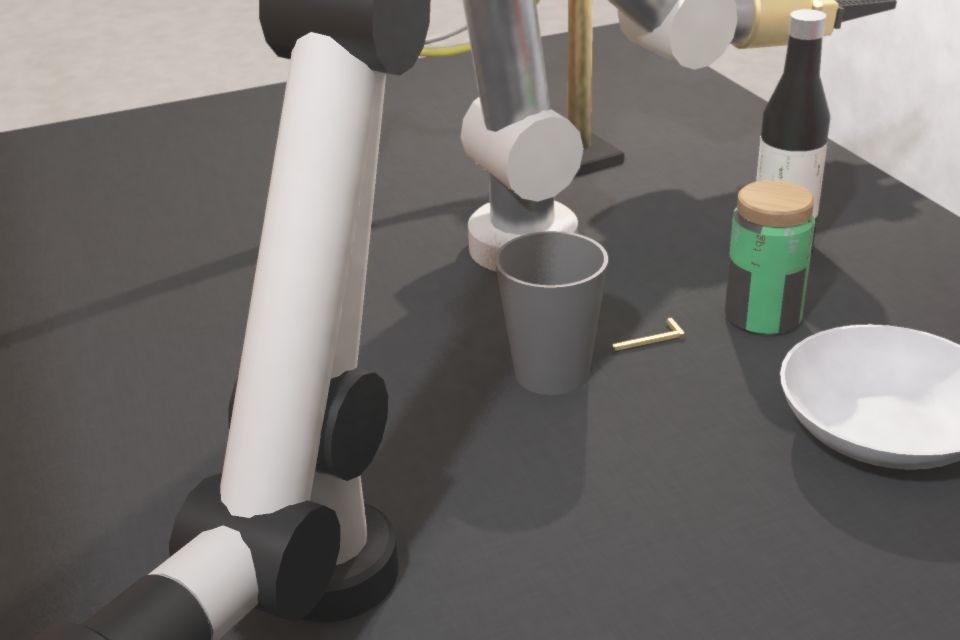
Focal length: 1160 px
(1) What distance separates the jar at pixel (769, 257) from the camera?
a) 3645mm b) 1871mm c) 961mm
Solution: c)
(2) How far into the scene is the point at (899, 313), counting from the camera?
a) 1030mm b) 525mm
Solution: a)
(3) At what distance from the camera does the point at (431, 143) appear?
a) 5494mm b) 1376mm c) 688mm d) 2749mm
Solution: b)
(4) what's the real distance the hex key at pixel (652, 339) to the bowl at pixel (878, 394)
a) 374mm b) 190mm
Solution: b)
(5) How far away does the bottle at pixel (798, 112) sit from the point where this was shot?
a) 1035mm b) 1469mm c) 2083mm d) 2956mm
Solution: a)
(6) Relative to the camera, is the hex key at pixel (652, 339) farther off than the point at (617, 38)?
a) Yes b) No
Solution: b)
(7) Okay, the bowl at pixel (878, 394) versus the point at (819, 177): which one's closer to the camera?
a) the point at (819, 177) b) the bowl at pixel (878, 394)
Solution: b)
